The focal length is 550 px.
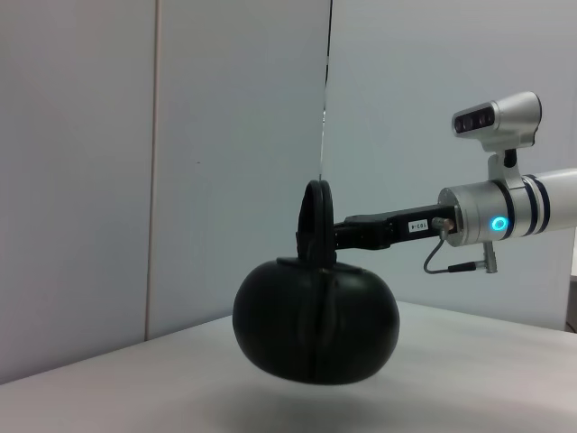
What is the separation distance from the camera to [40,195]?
0.51 meters

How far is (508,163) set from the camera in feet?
1.64

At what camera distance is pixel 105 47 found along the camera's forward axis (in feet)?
1.81

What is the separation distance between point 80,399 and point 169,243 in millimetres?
226

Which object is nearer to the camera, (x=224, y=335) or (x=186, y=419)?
(x=186, y=419)

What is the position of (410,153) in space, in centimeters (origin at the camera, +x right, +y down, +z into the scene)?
(20.7, -10.5, 88.7)

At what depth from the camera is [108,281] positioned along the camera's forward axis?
587 millimetres

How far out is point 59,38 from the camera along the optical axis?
510 mm

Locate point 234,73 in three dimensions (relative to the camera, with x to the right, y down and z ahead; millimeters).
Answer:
(-63, -193, 730)

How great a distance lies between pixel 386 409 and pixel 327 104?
0.60 m

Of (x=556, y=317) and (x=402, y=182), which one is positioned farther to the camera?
(x=402, y=182)

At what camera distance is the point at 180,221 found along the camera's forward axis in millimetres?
671

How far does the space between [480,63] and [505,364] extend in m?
0.45

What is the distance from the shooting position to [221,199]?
0.73 metres

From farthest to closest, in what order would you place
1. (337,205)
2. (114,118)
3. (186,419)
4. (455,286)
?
(337,205) → (455,286) → (114,118) → (186,419)

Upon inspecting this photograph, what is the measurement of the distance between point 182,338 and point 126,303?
0.08 m

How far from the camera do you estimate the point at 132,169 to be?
1.957 feet

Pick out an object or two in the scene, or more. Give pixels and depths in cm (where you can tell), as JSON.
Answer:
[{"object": "handle", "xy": [315, 216]}, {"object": "teapot", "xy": [316, 320], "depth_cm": 37.8}, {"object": "pale panelled wall", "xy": [225, 135], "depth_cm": 72.6}]
